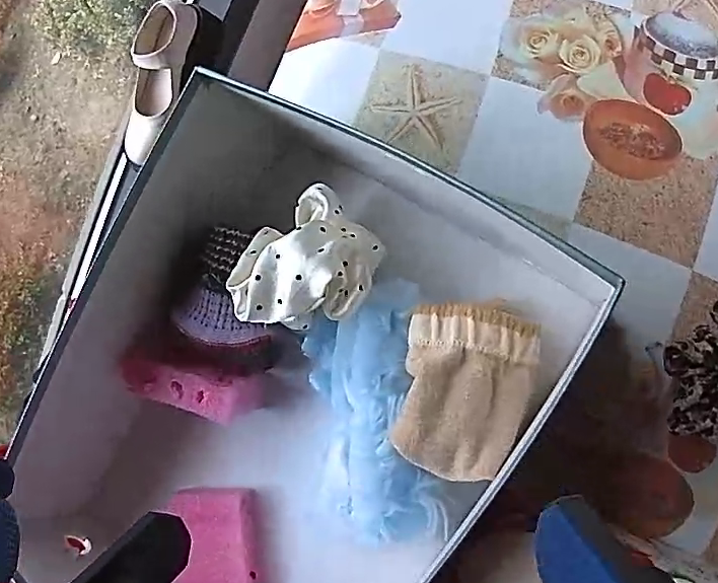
Question: Compute the depth of the spot at pixel 292,208 in camera coordinates.
Answer: The depth is 35.1 cm.

Question: How far does the spot at pixel 312,319 lie from the point of view of this shot?
Answer: Looks like 31.1 cm.

Question: Depth reading at the spot at pixel 320,230?
Answer: That's 27.4 cm.

Question: Tell me the distance between the spot at pixel 705,174 and the spot at pixel 312,319.
Answer: About 21.5 cm.

Question: How far from the camera would you say the spot at pixel 507,241 is?
Answer: Around 28.4 cm.

Question: i need the depth for the spot at pixel 76,338
Answer: Depth: 28.7 cm.

Question: What distance separates the spot at pixel 236,241 from the camera?
Answer: Its depth is about 30.0 cm.

